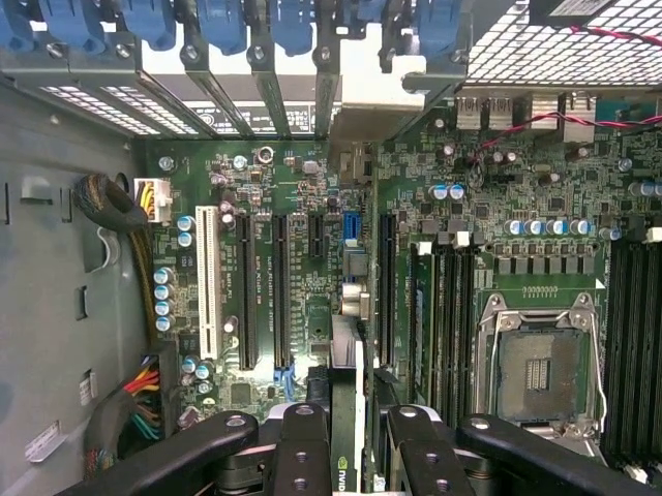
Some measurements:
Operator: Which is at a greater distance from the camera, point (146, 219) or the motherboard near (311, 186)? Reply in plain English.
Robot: In terms of distance to the camera, between point (146, 219) and the motherboard near (311, 186) the larger belongs to the motherboard near (311, 186).
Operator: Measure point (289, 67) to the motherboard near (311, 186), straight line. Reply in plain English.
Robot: A straight line from point (289, 67) to the motherboard near (311, 186) would be 4 in long.
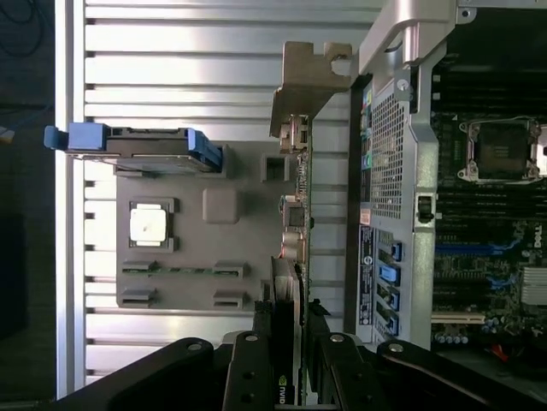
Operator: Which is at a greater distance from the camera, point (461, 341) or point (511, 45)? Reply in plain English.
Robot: In terms of distance to the camera, between point (461, 341) and point (511, 45) the larger belongs to point (461, 341).
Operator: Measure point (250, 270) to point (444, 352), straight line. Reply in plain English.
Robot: A straight line from point (250, 270) to point (444, 352) would be 10 in long.
